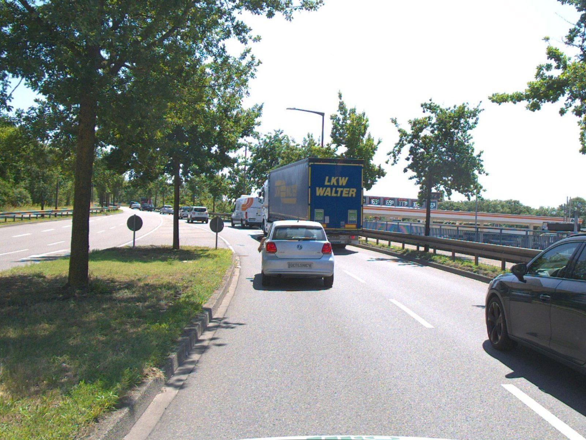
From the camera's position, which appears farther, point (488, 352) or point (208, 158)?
point (208, 158)

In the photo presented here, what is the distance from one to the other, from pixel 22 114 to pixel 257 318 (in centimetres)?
618

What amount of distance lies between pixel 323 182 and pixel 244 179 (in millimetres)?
41927

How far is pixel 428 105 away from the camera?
2364 centimetres

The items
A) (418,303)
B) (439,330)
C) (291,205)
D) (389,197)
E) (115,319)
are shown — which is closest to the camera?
(115,319)

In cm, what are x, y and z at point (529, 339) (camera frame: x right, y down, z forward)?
(261, 126, 641)

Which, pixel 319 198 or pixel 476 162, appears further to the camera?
pixel 319 198

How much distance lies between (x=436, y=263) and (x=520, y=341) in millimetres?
12639

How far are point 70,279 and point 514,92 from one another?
34.1ft

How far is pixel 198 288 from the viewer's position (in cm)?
1120

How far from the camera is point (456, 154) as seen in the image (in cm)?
2331

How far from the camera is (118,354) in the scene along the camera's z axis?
5.90m

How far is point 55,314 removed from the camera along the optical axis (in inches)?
339

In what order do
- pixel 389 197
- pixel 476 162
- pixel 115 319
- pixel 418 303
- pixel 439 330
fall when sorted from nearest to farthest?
1. pixel 115 319
2. pixel 439 330
3. pixel 418 303
4. pixel 476 162
5. pixel 389 197

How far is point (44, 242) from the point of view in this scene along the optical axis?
30.1m

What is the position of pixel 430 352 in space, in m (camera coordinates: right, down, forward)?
(1.59, 1.46, 6.79)

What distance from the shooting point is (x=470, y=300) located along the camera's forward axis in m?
11.5

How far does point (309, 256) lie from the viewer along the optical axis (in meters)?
13.0

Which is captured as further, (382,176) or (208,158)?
(382,176)

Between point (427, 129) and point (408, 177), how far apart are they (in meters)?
2.09

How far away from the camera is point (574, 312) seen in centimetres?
524

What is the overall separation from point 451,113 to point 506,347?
18569 millimetres

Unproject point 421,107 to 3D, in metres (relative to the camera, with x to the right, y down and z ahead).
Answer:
(5.11, -4.27, 23.35)
